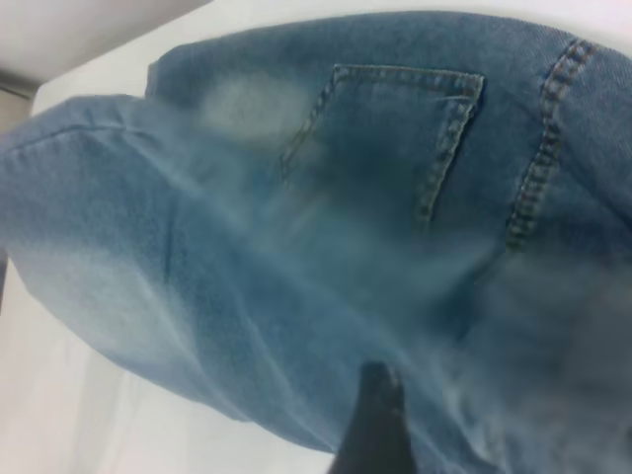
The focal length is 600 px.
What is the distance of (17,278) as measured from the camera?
0.819m

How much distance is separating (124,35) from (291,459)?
0.557 meters

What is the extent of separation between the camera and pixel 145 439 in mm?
472

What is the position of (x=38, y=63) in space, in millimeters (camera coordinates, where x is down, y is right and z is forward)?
(-247, -377, 837)

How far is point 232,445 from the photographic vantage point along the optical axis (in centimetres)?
38.0

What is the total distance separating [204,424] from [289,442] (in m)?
0.095

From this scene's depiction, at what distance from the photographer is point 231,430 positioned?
383mm

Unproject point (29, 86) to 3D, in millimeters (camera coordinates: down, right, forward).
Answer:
(-240, -434, 932)

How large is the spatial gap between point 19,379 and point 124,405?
32.3 cm

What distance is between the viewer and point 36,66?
85.0 cm

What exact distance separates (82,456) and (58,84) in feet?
1.604

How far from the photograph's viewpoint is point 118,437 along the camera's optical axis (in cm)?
51.0

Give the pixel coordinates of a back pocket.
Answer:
(395, 138)

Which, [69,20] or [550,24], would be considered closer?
[550,24]

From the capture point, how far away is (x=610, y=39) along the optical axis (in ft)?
0.797

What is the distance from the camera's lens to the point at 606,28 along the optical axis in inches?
9.41
